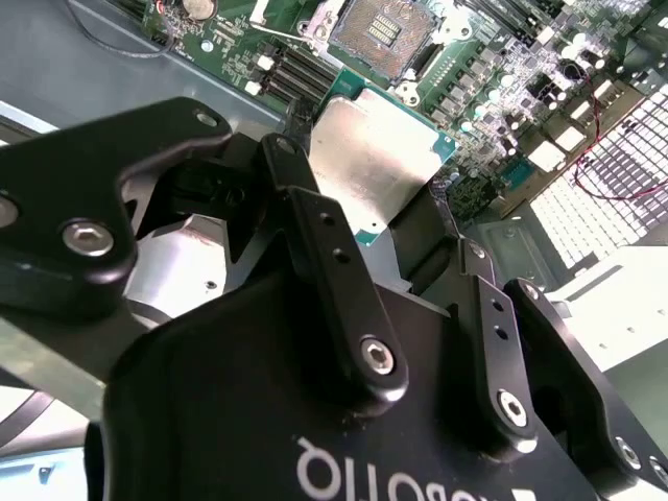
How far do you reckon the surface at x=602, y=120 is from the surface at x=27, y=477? 50.3 cm
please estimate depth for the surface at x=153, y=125 9.3 cm
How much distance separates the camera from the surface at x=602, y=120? 29.4 cm
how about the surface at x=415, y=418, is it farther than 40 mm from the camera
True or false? true
